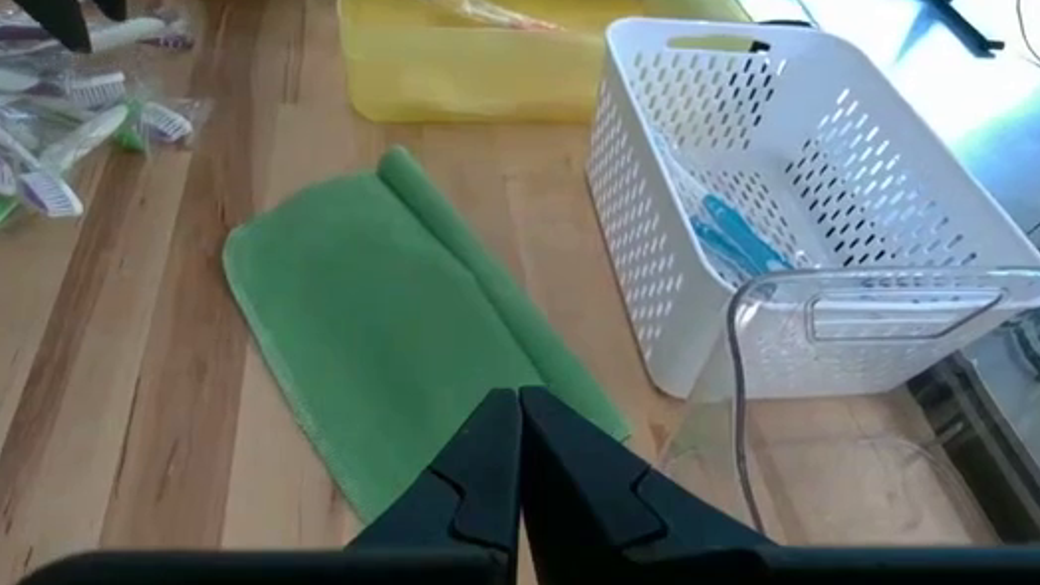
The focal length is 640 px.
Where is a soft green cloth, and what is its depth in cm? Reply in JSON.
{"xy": [397, 326], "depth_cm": 29.2}
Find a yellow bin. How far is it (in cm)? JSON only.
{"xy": [441, 68], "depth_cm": 37.1}
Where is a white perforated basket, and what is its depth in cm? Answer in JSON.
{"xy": [790, 123], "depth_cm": 38.5}
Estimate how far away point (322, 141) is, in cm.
37.8
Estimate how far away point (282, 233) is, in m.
0.324
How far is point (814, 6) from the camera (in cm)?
246.5
